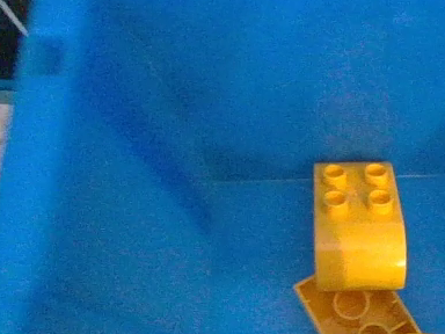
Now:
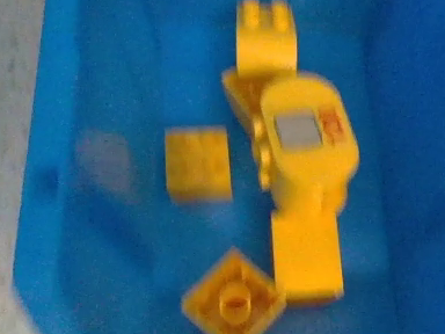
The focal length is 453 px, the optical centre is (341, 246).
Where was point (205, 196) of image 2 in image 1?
out of view
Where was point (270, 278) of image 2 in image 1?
out of view
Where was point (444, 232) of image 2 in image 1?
out of view
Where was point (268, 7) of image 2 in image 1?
[359, 171]
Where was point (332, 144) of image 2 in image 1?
out of view
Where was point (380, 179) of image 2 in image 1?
out of view
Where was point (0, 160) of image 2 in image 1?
out of view
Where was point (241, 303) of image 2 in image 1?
out of view
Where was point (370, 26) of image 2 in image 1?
out of view
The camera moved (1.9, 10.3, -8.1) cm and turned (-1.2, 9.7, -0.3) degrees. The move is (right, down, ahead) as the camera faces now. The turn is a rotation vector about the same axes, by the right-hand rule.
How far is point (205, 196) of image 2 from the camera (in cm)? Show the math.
Match in image 1: out of view, so can't triangulate
Depth ≈ 24.0 cm
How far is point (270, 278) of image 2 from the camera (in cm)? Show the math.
Match in image 1: out of view, so can't triangulate
Depth ≈ 23.7 cm
